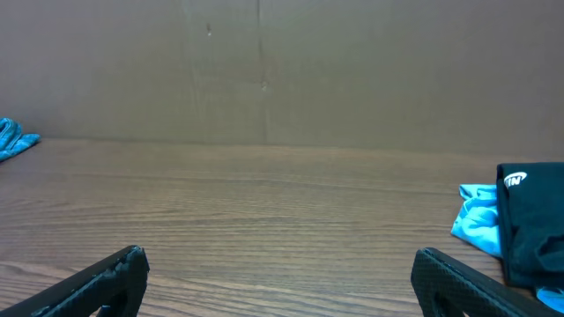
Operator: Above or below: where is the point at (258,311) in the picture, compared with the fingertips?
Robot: below
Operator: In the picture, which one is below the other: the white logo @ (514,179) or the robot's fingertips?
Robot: the robot's fingertips
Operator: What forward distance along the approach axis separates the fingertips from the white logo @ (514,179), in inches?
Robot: 9 inches
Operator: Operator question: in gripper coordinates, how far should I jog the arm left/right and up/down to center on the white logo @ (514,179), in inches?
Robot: right: 11 inches, then down: 4 inches
